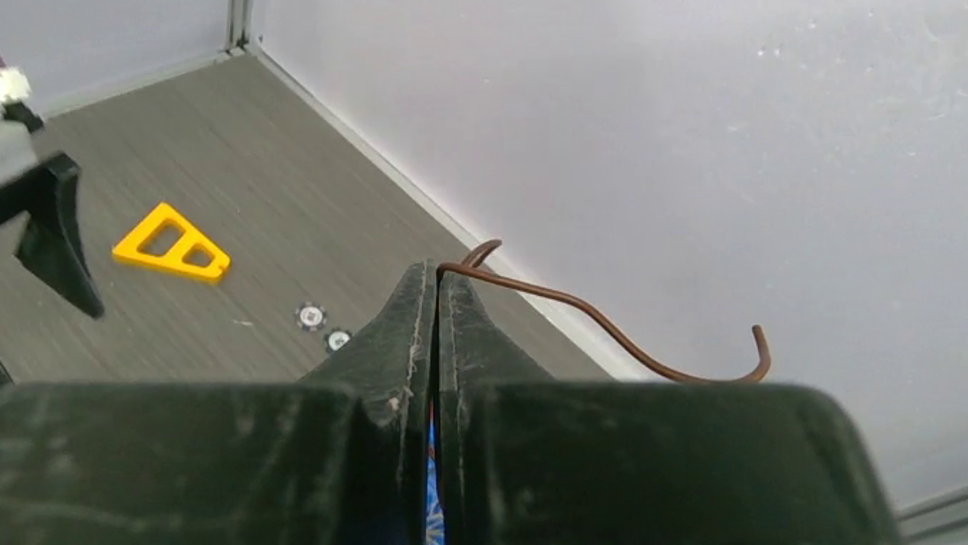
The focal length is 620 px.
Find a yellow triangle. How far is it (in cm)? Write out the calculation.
Position in the image: (175, 265)
Edges: (135, 226), (199, 280)
Span in pixels = √((199 − 135)² + (280 − 226)²) = 84 px
Real span ≈ 11.0 cm
Depth = focal length × real span ÷ span in pixels = 620 × 11.0 ÷ 84 = 81.2 cm
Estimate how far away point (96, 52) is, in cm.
93.6
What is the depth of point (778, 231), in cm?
66.1
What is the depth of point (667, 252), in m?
0.757
